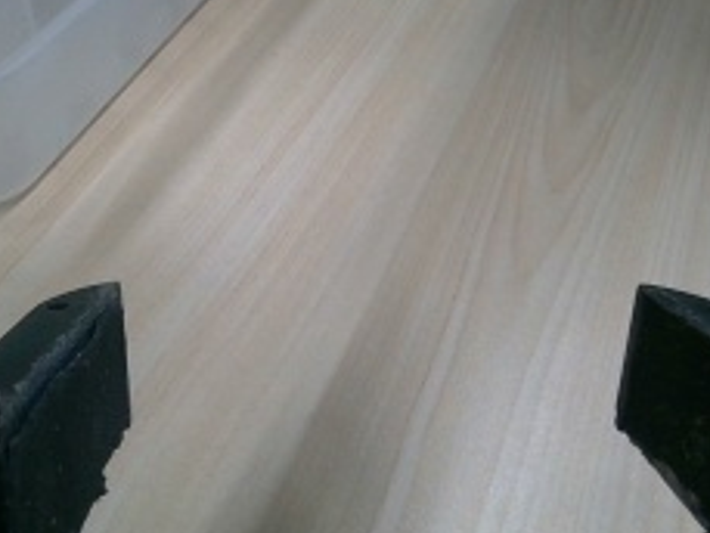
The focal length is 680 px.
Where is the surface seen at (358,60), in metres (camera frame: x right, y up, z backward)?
(0.001, 0.071, -0.234)

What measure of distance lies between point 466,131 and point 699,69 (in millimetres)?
119

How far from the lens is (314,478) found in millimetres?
154

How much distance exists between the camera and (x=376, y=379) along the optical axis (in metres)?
0.17

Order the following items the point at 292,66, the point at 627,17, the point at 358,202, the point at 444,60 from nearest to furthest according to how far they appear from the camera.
the point at 358,202 < the point at 292,66 < the point at 444,60 < the point at 627,17

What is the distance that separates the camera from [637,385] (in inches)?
3.72

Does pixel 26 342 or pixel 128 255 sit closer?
pixel 26 342

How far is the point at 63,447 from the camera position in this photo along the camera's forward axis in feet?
0.24

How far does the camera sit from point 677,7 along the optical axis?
300 mm

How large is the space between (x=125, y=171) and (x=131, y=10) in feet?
0.14

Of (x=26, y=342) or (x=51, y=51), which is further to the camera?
(x=51, y=51)

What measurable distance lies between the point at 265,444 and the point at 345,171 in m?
0.09

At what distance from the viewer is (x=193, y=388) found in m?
0.16

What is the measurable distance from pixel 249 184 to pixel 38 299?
6.6 cm

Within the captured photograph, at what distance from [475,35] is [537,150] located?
0.06m

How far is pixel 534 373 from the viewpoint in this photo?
0.603 ft

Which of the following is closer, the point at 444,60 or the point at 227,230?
the point at 227,230

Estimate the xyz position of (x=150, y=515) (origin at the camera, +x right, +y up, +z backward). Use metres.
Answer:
(-0.044, -0.054, -0.141)

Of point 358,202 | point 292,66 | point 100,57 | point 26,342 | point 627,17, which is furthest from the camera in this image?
point 627,17

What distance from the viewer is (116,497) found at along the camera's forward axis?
0.462 ft

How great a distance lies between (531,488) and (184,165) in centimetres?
12.7

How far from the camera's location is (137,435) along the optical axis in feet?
0.49

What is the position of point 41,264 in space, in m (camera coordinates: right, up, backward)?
(-0.079, 0.000, -0.165)
